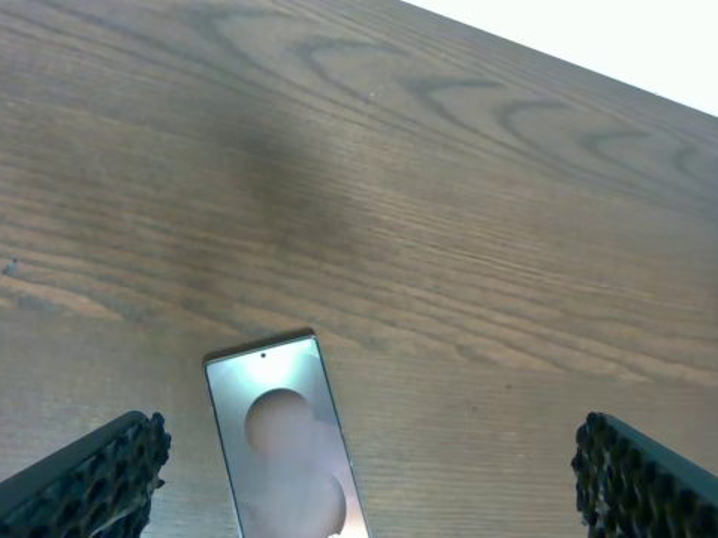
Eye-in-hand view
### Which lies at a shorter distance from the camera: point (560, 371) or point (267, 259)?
Point (267, 259).

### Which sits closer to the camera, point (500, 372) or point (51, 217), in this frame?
Point (51, 217).

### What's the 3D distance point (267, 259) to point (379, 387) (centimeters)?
12.4 centimetres.

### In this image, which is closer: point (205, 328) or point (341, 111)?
Point (205, 328).

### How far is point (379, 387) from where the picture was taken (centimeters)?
35.3 centimetres.

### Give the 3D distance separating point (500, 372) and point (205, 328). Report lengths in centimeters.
23.0 centimetres.

